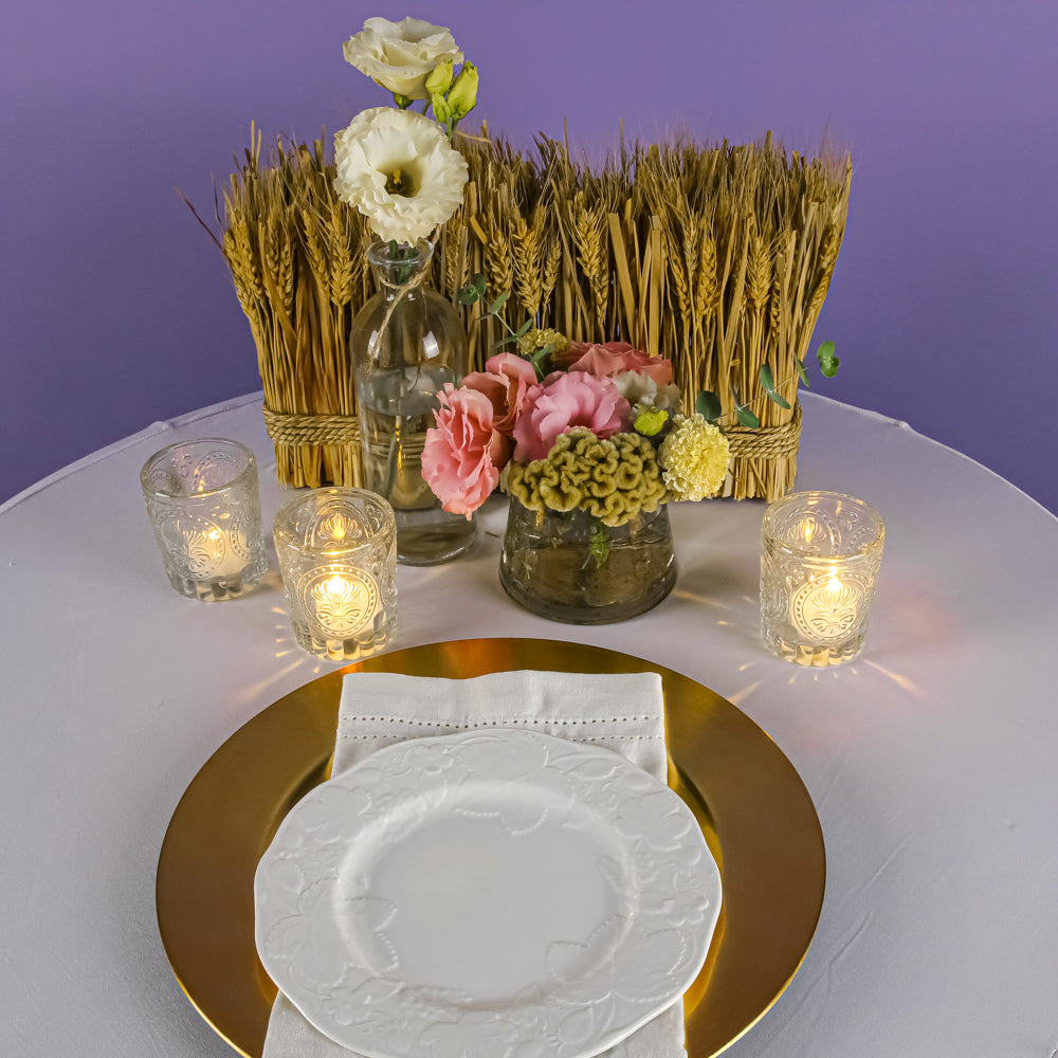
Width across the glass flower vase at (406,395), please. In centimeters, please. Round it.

~6cm

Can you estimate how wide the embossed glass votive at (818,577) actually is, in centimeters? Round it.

~6cm

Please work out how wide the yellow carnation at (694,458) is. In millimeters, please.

~43mm

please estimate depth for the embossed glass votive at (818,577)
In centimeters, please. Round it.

~95cm

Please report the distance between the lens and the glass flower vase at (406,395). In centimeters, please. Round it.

~103cm

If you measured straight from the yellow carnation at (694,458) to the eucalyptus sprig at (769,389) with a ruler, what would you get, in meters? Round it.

~0.09m

